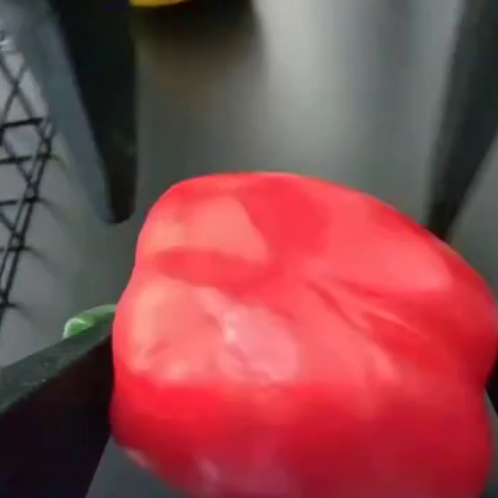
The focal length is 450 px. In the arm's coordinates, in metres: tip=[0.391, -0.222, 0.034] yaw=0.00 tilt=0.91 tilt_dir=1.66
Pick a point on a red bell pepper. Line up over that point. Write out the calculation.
Red bell pepper: pixel (306, 329)
Where the gripper would land: (306, 333)
Offset right in the picture ~ 0.001 m
Offset up in the picture ~ -0.012 m
Picture right, in the arm's axes = (cos(yaw), sin(yaw)) = (cos(0.00), sin(0.00)) = (1.000, 0.000)
Picture up, in the arm's axes = (-sin(yaw), cos(yaw)) = (0.000, 1.000)
Move = offset right * picture right + offset up * picture up = 0.001 * (1.000, 0.000) + (-0.012) * (0.000, 1.000) = (0.001, -0.012) m
Goal = tip + move = (0.391, -0.222) + (0.001, -0.012) = (0.392, -0.234) m
Length of the move = sqrt(0.001**2 + (-0.012)**2) = 0.012 m
Lined up to begin with (within 0.02 m)? 0.012 < 0.02, so yes
